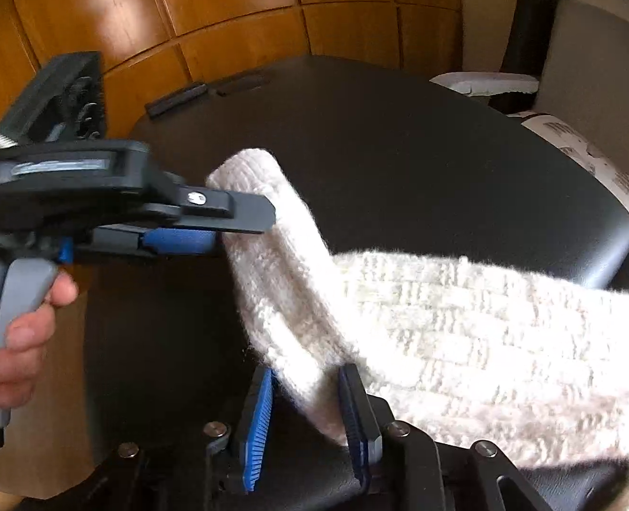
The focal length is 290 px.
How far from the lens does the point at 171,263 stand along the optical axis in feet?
0.725

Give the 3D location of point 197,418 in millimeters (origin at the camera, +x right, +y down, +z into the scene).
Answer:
(-65, 89, 138)

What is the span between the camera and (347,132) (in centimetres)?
32.0

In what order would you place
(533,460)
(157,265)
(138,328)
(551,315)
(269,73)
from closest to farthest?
(533,460) < (551,315) < (138,328) < (157,265) < (269,73)

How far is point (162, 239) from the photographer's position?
0.493 ft

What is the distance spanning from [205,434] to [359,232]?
0.172 meters

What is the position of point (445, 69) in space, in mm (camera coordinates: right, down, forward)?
(581, -850, 1052)

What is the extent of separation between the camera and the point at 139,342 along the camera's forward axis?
0.177 metres

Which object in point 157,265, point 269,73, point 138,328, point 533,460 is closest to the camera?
point 533,460

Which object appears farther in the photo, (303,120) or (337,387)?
(303,120)

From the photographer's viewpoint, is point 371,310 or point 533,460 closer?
point 533,460

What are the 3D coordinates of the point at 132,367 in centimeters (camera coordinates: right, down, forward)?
(-12.4, 7.2, 16.4)

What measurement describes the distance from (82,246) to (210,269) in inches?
3.86

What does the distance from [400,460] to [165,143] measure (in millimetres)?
508

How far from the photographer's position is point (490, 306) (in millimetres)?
139

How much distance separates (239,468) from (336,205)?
0.203 metres

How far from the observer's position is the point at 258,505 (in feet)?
0.335

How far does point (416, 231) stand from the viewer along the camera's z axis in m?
0.205

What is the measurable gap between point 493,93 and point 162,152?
71.3 cm

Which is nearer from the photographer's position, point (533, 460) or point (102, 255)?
point (533, 460)

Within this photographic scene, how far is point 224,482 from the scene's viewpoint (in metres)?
0.055

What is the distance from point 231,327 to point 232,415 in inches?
4.02

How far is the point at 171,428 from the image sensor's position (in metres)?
0.135
